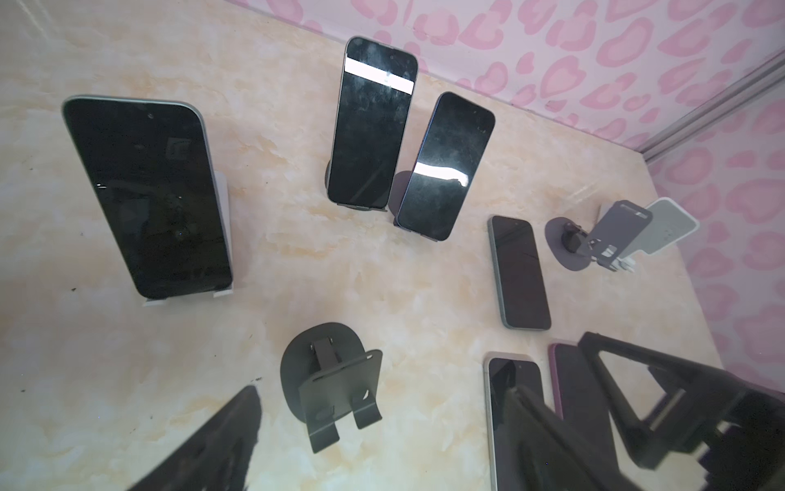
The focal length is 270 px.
### Without touching the camera, which way should the large phone be moved sideways so that it's centred horizontally in the frame?
Right

### Which horizontal direction in the frame should the gripper slide to line up with the empty dark stand @ (331, 383)?
Left

### To drag the large phone across to the empty dark stand @ (331, 383), does it go up or down in the image?
Down

